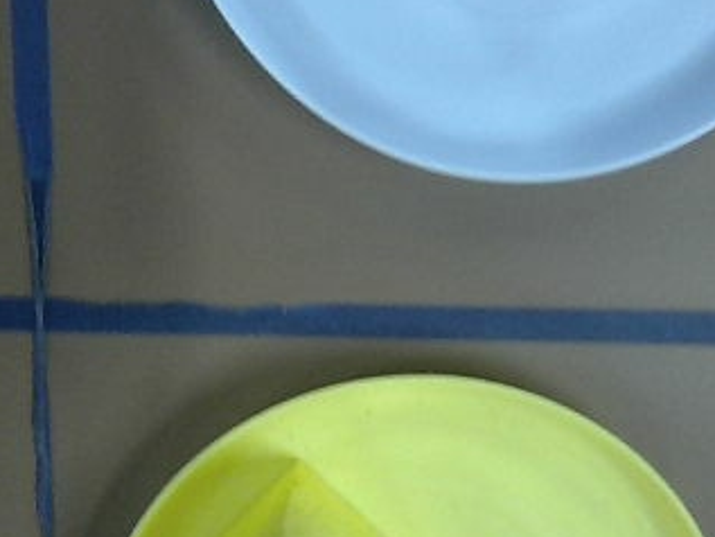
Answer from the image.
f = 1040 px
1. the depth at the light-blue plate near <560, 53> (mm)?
I'd say 303 mm.
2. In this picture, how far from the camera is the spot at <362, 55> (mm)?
Its depth is about 302 mm.
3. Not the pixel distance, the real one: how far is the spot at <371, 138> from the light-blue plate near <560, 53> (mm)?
Roughly 61 mm.
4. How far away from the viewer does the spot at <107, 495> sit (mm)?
The depth is 335 mm.
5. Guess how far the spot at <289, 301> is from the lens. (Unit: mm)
Close to 323 mm.
